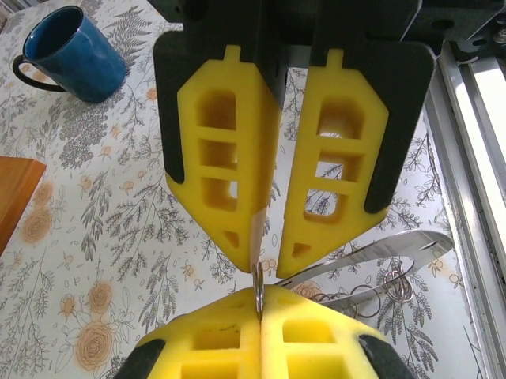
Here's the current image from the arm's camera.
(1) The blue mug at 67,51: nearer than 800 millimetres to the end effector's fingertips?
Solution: Yes.
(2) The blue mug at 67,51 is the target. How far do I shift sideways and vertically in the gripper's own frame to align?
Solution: Left by 217 millimetres / up by 62 millimetres.
